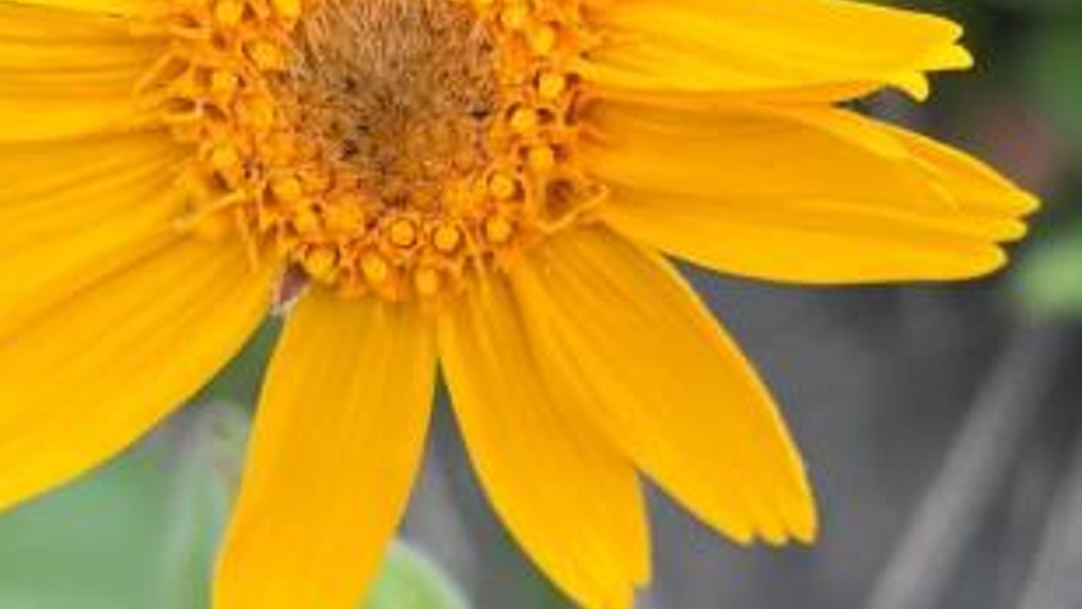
I'd like the distance from the camera to the yellow flower at pixel 362,36. (in millimetres)

195 mm

Between the yellow petal at pixel 800,194 and the yellow flower at pixel 362,36, how far is it? (in millimetres)

24 mm

The yellow petal at pixel 800,194 — depth? (in millimetres)

188 mm

is the point at 502,211 closer than 100 mm to the camera
Yes or no?

no

What is the depth value of the point at 733,12? (in millimetres)

188 mm

